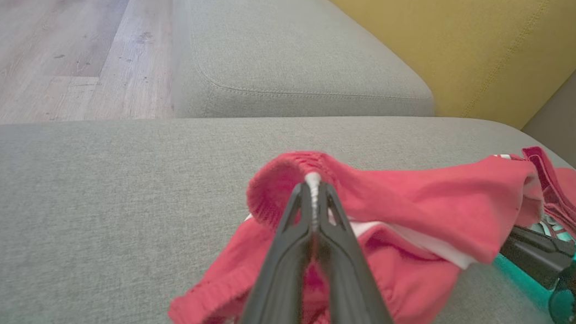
Could you estimate how far the yellow cushion at (456, 31) is from the camera? (Unit: millimetres) Digits only.
606
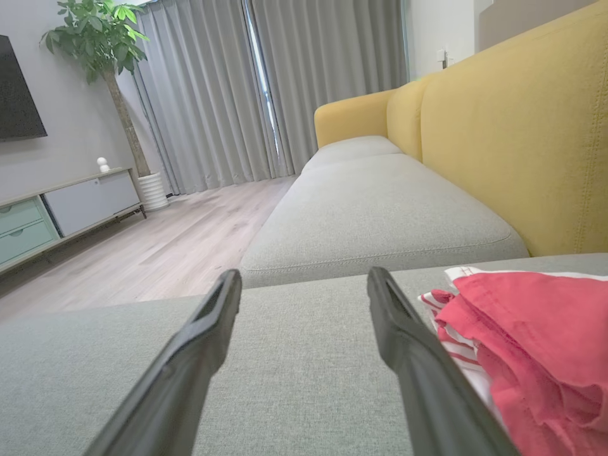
Could you estimate how far the mustard-yellow padded backrest at (560, 126) is from the camera? (Unit: millimetres) Digits only.
476
